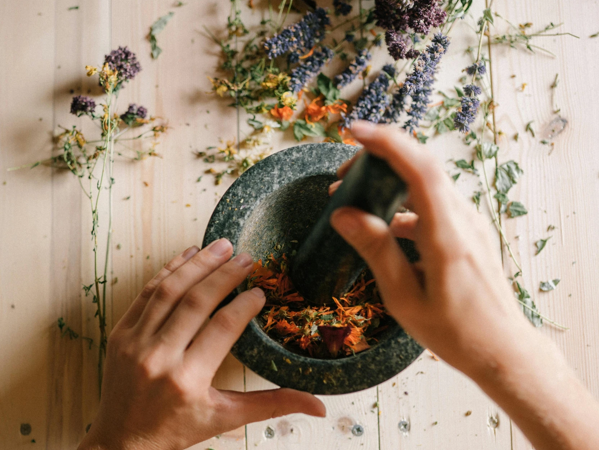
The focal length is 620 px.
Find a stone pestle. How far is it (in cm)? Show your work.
Location: (329, 248)
Opposite edges: (305, 299), (384, 161)
Size in the image = √((384 - 305)² + (299 - 161)²) = 159 px
Real size ≈ 9.4 cm
Distance from the camera = focal length · real size / size in the image = 620 · 9.4 / 159 = 36.7 cm
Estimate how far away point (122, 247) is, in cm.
49.6
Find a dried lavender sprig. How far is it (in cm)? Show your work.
Location: (423, 80)
Opposite edges: (406, 129), (438, 32)
Size in the image = √((438 - 406)² + (129 - 32)²) = 102 px
Real size ≈ 7.7 cm
Distance from the camera = focal length · real size / size in the image = 620 · 7.7 / 102 = 46.8 cm
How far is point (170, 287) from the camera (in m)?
0.399
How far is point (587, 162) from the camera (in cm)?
50.1
